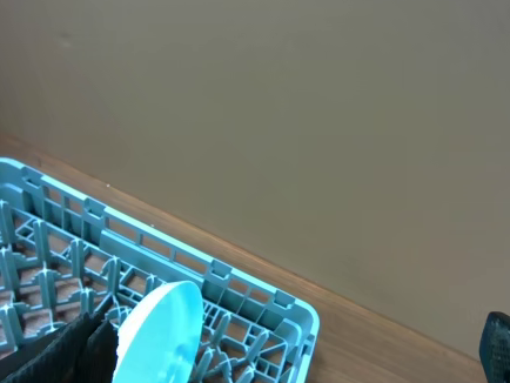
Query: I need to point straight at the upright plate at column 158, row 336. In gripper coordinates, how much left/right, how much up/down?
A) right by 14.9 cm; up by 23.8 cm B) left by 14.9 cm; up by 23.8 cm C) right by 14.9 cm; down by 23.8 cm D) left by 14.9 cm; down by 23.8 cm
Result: D
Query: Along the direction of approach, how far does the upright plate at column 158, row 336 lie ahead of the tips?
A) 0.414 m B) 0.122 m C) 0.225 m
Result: C
